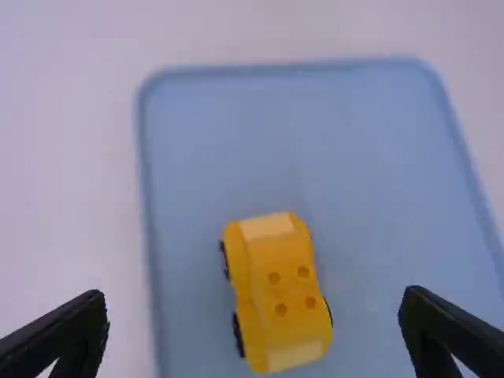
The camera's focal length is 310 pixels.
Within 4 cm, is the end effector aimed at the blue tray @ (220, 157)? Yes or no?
yes
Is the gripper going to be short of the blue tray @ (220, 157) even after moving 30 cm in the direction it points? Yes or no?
no
